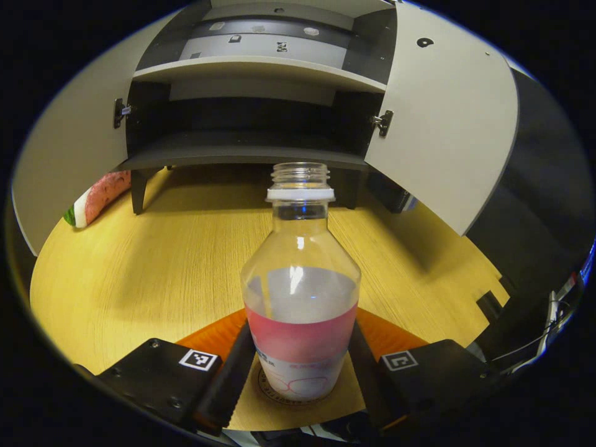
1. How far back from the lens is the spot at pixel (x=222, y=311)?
Roughly 19.1 centimetres
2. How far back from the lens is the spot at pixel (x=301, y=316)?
Roughly 7.8 centimetres
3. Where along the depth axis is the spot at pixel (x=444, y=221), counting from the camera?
Roughly 19.9 centimetres
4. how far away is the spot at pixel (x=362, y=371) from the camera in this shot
Roughly 7.5 centimetres
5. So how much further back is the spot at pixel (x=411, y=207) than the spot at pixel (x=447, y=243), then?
Roughly 8.0 centimetres
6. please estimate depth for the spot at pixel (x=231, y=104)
Roughly 39.6 centimetres
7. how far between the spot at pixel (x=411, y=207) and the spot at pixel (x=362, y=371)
Roughly 48.4 centimetres
